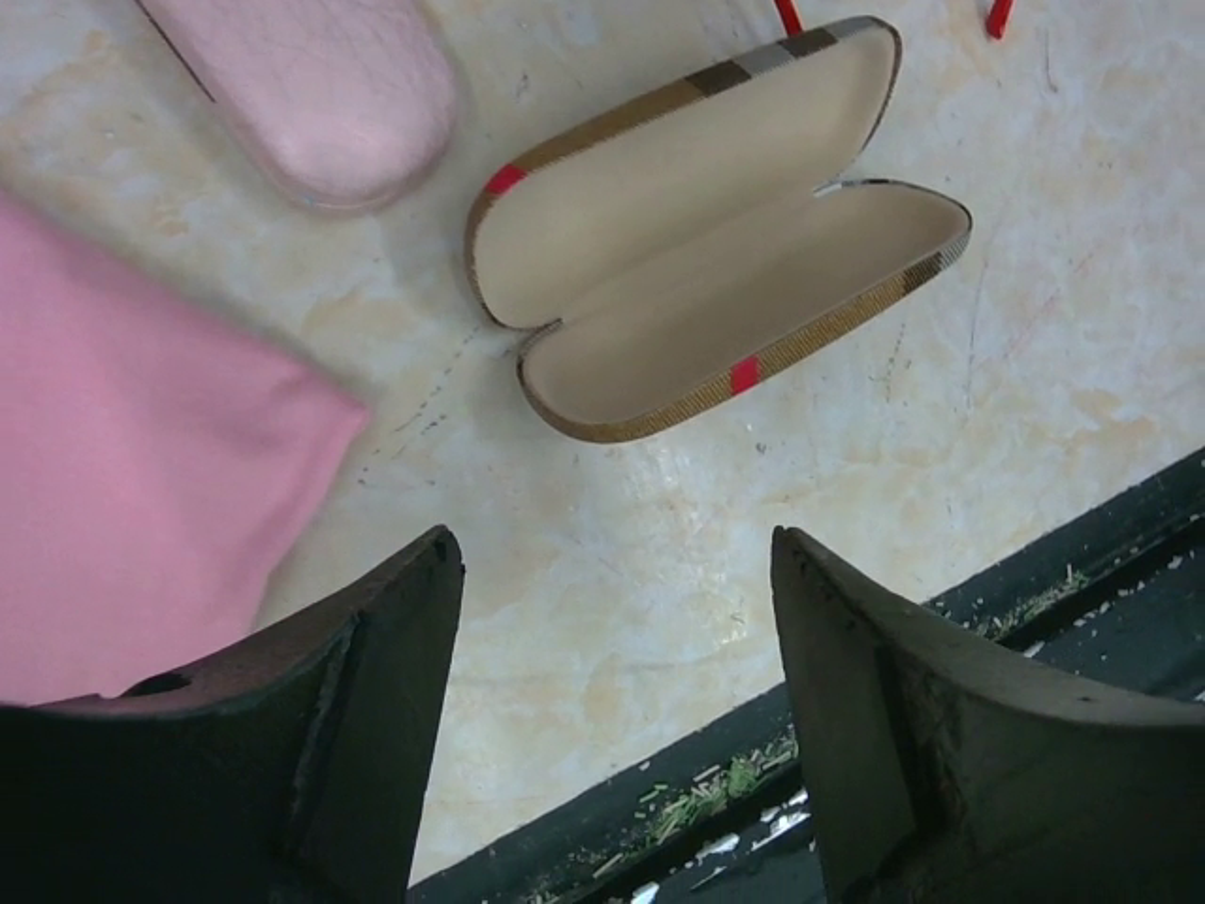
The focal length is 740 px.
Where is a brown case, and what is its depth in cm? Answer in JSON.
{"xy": [680, 245], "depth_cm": 25.8}
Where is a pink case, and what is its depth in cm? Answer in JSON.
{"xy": [336, 93], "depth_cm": 19.2}
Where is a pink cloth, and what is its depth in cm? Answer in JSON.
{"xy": [174, 451], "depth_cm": 18.9}
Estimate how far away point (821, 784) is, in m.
0.113
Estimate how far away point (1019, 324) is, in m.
0.309
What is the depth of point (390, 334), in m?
0.230
